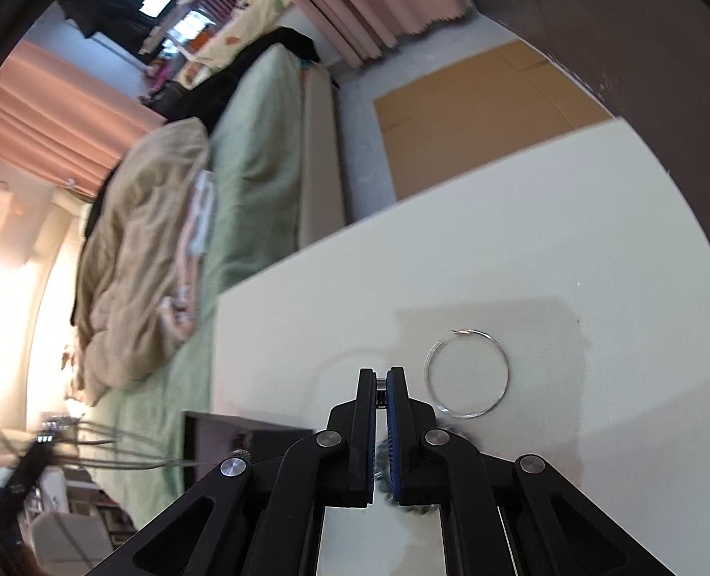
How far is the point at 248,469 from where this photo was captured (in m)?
0.067

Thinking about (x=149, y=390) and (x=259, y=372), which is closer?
(x=259, y=372)

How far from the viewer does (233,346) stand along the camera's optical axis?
304mm

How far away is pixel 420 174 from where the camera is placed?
2.739 ft

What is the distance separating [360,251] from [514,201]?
0.123 meters

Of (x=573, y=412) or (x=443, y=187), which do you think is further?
(x=443, y=187)

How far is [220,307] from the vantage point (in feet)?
1.130

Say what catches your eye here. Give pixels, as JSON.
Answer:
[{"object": "silver hoop", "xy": [467, 373]}]

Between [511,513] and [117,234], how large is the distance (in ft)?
2.748

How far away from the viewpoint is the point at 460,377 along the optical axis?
0.541 feet

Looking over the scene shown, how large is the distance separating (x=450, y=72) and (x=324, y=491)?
4.181ft

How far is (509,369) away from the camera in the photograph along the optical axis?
150 mm

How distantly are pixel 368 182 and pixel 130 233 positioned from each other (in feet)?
2.325

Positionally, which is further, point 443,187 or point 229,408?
point 229,408

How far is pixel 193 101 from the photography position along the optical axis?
85.4 centimetres

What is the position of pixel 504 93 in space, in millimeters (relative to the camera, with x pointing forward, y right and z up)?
(749, 456, 623)

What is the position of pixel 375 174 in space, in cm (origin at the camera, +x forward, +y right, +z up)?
(94.3, 6.3, 36.5)

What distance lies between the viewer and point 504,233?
0.177m
